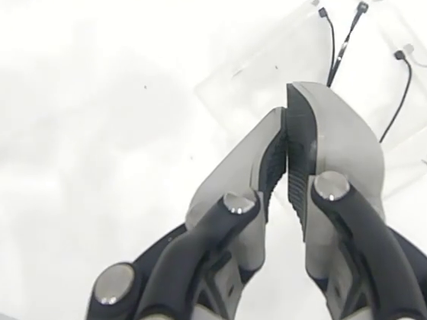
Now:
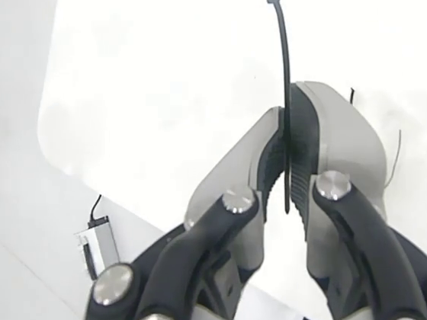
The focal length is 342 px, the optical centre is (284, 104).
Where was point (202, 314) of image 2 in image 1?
on the gripper
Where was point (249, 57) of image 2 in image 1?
[136, 47]
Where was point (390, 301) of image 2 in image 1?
on the gripper
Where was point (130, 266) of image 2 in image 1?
on the gripper
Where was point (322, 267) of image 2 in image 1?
on the gripper
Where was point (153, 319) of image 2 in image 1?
on the gripper
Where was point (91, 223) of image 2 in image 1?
out of view
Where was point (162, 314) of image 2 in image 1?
on the gripper
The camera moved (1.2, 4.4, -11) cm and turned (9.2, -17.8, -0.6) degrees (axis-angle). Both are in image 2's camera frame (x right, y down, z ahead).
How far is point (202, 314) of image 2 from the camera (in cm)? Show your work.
In image 1: it moves with the camera, so can't triangulate
Estimated depth: about 6.5 cm
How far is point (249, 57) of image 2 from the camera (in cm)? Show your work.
In image 1: (136, 47)
Lens distortion: small
Without the rotation = (136, 47) rotated by (-9.2, 17.8, 0.6) degrees = (252, 104)
Parallax in y = 104 - 57 = 47 px
Pixels from centre = 104 - 104 = 0 px
Depth = (focal length * move down - pixels from centre * move ahead) / parallax = (342 * 4.4 - 0 * (-11)) / 47 = (1504.8 - 0) / 47 = 1504.8 / 47 = 32.0 cm
